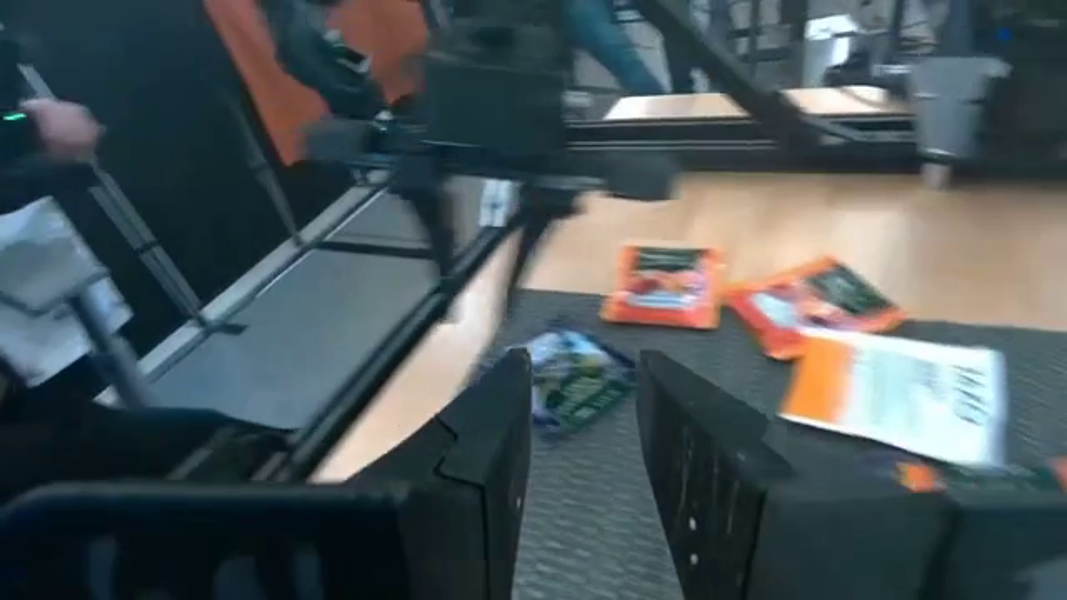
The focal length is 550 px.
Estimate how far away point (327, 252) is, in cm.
216.9
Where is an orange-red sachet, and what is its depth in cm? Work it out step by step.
Location: (669, 275)
Endpoints: (616, 280), (721, 288)
Span in the image = √((721 − 616)² + (288 − 280)²) = 105 px
Actual span ≈ 6.6 cm
Distance = focal length × actual span / span in the image = 550 × 6.6 / 105 = 34.6 cm
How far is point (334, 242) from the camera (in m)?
2.201
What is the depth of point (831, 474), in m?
0.063
